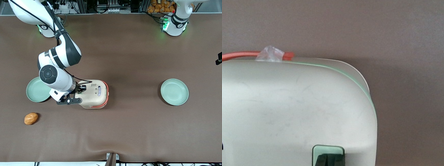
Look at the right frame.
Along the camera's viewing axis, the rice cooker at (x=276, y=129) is 15.8 cm out.
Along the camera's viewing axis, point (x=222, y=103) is 16.2 cm out.
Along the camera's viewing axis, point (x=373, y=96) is 32.7 cm out.
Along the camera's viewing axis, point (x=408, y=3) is 29.6 cm out.
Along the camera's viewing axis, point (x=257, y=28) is 34.0 cm out.
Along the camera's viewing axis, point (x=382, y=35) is 30.9 cm out.
